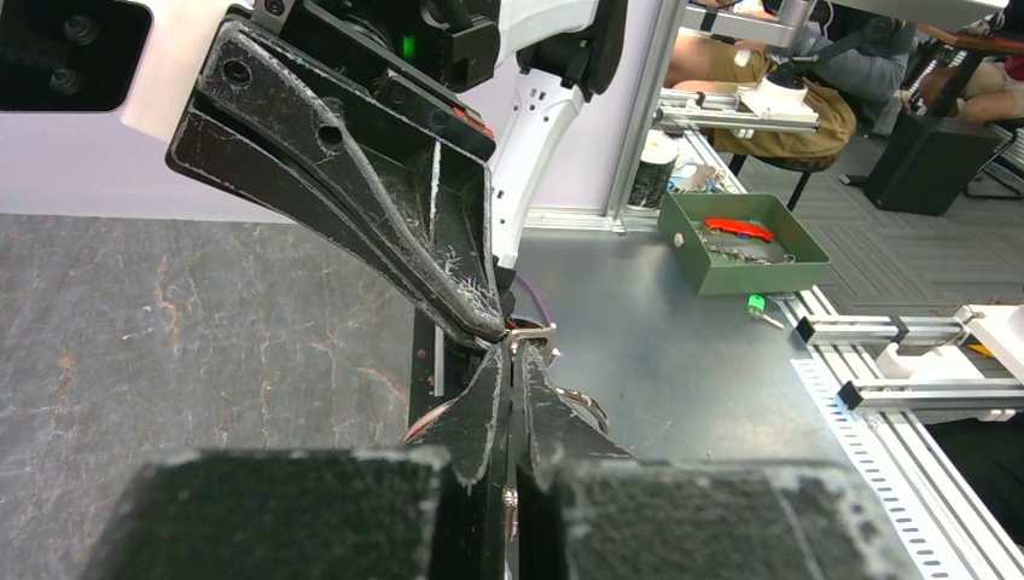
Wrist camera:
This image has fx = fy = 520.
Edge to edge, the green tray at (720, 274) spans twenty-two centimetres.
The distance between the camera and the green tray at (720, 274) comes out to seventy-four centimetres.
